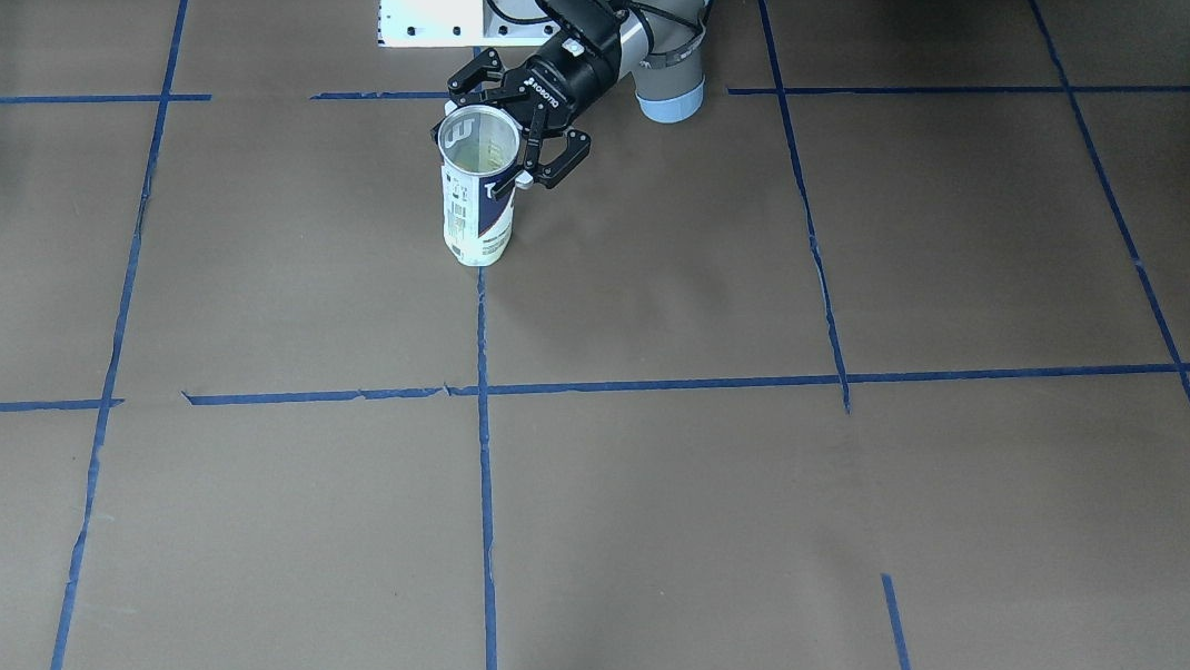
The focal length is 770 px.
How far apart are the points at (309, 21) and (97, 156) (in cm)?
31.7
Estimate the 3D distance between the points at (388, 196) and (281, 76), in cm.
23.5
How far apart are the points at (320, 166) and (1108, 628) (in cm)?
97.8
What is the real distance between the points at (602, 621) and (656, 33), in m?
0.575
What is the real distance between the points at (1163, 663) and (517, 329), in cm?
72.1
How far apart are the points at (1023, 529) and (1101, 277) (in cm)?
34.0
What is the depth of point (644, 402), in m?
0.836
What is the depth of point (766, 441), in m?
0.822
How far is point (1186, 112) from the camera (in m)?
1.034
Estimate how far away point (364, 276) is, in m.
0.881
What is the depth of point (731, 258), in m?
0.916
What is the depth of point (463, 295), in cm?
88.1
